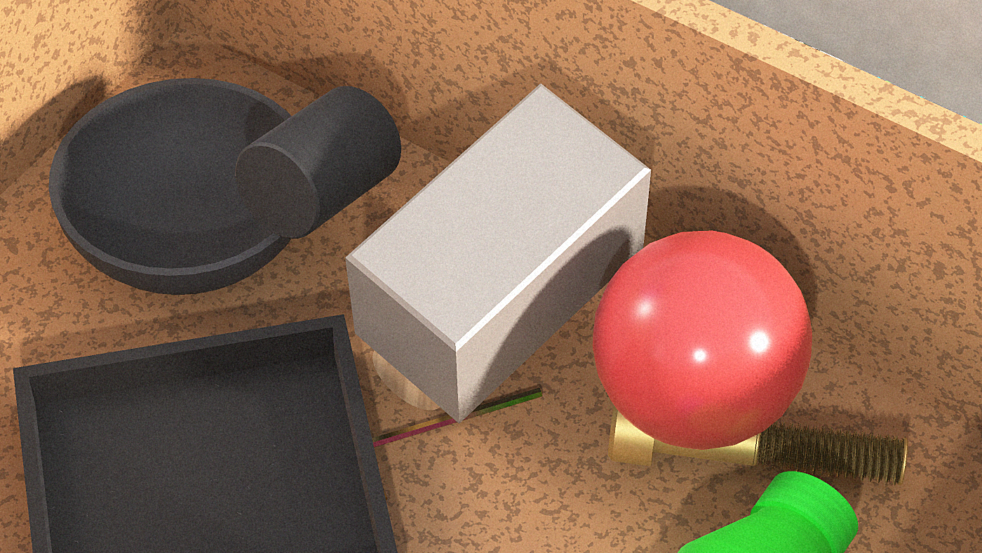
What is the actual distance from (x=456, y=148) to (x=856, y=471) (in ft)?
0.621

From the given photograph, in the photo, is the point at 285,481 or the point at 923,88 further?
the point at 923,88

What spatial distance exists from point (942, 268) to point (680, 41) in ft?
0.351

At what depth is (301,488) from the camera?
729 millimetres

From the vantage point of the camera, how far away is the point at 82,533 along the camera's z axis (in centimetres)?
71.8

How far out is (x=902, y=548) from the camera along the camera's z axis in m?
0.725

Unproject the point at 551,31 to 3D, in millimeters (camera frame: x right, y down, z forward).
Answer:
(20, -79, 744)

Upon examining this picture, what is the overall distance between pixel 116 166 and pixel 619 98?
0.602 feet

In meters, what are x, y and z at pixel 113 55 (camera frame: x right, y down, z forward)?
(-0.137, -0.080, 0.837)

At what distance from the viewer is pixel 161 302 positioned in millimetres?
784

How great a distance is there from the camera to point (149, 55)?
0.857m

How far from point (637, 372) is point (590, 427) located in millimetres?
75

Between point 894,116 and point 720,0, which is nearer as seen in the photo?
point 894,116

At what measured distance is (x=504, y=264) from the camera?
69.1 centimetres

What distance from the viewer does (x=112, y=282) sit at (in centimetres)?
78.9

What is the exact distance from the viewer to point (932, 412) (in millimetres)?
758

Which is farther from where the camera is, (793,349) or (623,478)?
(623,478)
